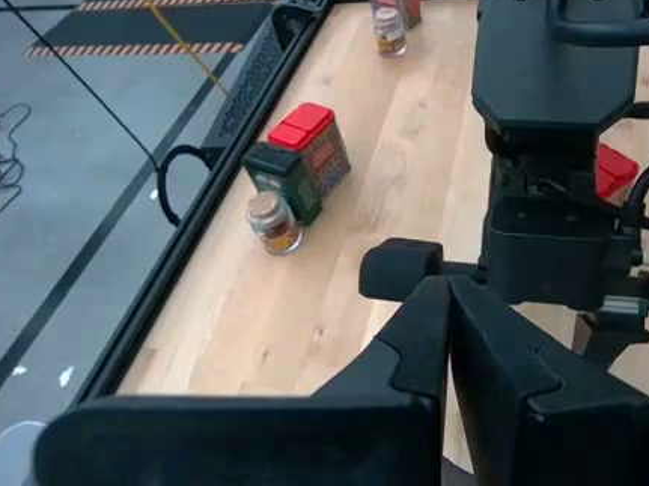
[request] How long is the small jar @ <271, 221> physically, in m?
[reply] 0.065 meters
[request] Before I do anything, I need to know how wide the small jar @ <271, 221> is. Answer in m.
[reply] 0.037 meters
[request] From where this photo was taken, how far away is the small jar @ <271, 221>, in m?
[reply] 0.460 meters
